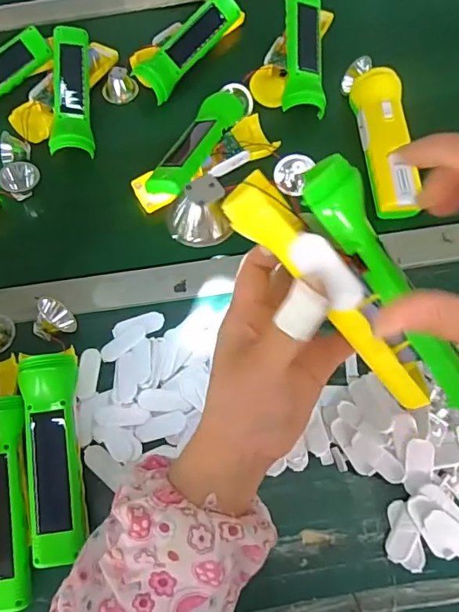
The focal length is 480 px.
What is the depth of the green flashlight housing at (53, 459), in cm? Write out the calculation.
Edges: (46, 353), (60, 566)
Actual size ≈ 17.6 cm
Size in pixels = √((60 − 46)² + (566 − 353)²) = 213 px
Depth = focal length × actual size ÷ size in pixels = 480 × 17.6 ÷ 213 = 39.7 cm
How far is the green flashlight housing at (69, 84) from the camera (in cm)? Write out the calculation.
Edges: (71, 26), (71, 148)
Actual size ≈ 14.4 cm
Size in pixels = 148 − 26 = 122 px
Depth = focal length × actual size ÷ size in pixels = 480 × 14.4 ÷ 122 = 56.7 cm
